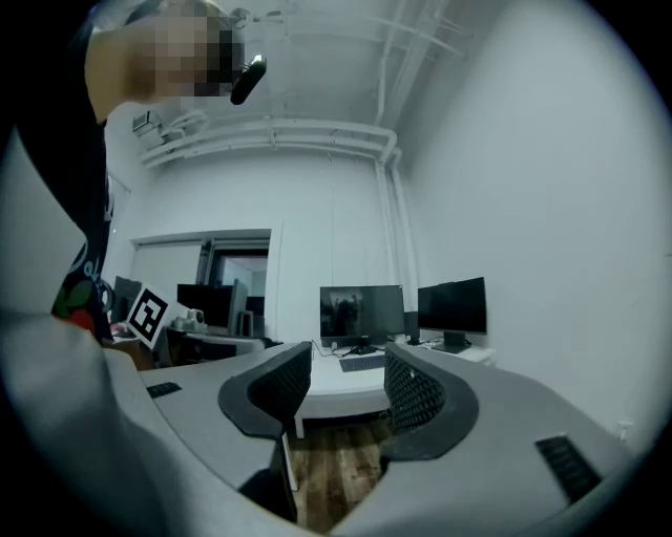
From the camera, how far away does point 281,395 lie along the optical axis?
0.07 meters

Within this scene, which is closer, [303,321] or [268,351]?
[268,351]

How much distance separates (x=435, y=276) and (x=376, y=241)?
2.160ft

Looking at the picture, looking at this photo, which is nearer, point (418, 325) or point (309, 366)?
point (309, 366)

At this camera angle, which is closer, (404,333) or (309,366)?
(309,366)

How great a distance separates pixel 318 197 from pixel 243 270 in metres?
1.07

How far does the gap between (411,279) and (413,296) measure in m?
0.16

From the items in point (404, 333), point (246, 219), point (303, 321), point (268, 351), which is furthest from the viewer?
point (246, 219)

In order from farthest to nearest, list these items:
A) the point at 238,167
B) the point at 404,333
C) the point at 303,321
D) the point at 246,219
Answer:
the point at 238,167, the point at 246,219, the point at 303,321, the point at 404,333

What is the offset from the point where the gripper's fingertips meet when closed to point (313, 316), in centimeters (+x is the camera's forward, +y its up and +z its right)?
(114.2, -35.6, -23.7)

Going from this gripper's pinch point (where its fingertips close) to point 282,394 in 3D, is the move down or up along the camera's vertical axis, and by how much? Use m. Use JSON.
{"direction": "down", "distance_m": 0.019}

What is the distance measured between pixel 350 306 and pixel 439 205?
126.1cm

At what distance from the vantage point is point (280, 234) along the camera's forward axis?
54.13 inches

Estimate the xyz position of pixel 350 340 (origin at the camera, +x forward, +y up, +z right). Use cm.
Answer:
(112.7, -55.8, 5.0)

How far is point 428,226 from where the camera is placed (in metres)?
1.50

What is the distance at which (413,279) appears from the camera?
1373 millimetres

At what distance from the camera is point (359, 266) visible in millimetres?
1422

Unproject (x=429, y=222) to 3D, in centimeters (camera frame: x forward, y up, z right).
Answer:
(147.8, 44.3, 88.2)

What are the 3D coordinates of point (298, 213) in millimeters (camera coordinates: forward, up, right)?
(1472, 514, -435)

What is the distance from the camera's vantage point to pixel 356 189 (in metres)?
1.66

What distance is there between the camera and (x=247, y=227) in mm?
1351

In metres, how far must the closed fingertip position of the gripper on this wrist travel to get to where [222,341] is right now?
0.14

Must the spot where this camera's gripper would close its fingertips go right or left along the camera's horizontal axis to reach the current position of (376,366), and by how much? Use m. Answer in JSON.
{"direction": "right", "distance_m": 0.175}

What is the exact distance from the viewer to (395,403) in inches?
3.20

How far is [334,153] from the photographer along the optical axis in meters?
1.74

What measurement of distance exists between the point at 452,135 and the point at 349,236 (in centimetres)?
139.7

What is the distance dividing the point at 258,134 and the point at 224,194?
30.32 inches
